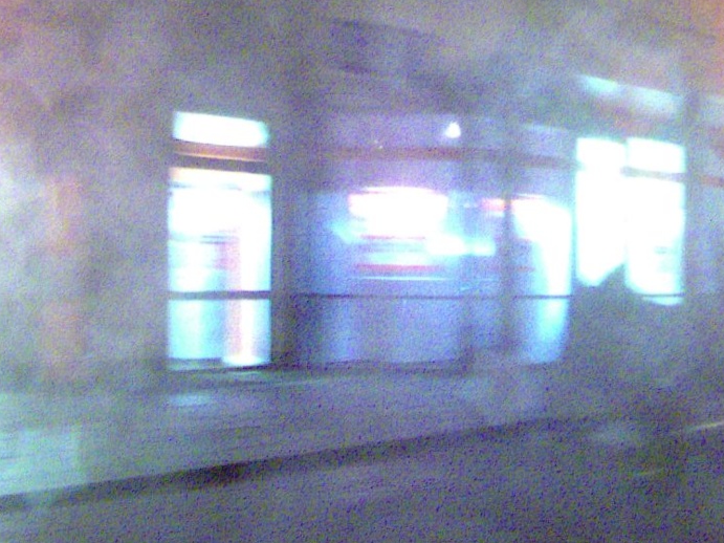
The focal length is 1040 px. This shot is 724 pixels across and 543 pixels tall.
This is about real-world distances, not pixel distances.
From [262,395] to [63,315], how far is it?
6.89 ft

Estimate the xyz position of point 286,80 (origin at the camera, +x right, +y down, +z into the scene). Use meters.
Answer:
(-0.89, -2.18, 12.31)

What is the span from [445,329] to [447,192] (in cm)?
165

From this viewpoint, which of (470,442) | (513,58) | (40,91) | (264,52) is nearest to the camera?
(470,442)

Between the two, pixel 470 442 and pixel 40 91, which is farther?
pixel 40 91

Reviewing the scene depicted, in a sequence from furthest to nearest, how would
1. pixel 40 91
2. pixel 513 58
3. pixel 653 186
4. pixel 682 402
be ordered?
pixel 653 186, pixel 40 91, pixel 513 58, pixel 682 402

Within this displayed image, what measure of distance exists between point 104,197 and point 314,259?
9.06 feet

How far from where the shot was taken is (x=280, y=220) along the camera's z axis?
1225cm

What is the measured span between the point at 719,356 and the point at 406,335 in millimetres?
5871

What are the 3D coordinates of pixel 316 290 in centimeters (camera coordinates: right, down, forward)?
(-54, 23, 1225)

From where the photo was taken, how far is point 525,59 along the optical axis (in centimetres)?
1056

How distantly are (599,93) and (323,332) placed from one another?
170 inches

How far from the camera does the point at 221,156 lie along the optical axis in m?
11.8

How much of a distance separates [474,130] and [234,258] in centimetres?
320

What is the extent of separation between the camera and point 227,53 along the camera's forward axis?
11805 millimetres

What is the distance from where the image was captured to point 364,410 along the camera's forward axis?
8.83m

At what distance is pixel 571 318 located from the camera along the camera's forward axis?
26.3ft

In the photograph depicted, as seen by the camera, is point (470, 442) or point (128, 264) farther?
point (128, 264)

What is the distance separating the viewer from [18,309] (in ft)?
33.8

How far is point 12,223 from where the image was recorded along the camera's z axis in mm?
10251

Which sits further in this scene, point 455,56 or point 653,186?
point 653,186

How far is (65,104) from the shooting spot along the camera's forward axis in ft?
34.7

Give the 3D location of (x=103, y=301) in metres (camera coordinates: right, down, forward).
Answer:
(-2.70, 0.30, 10.87)
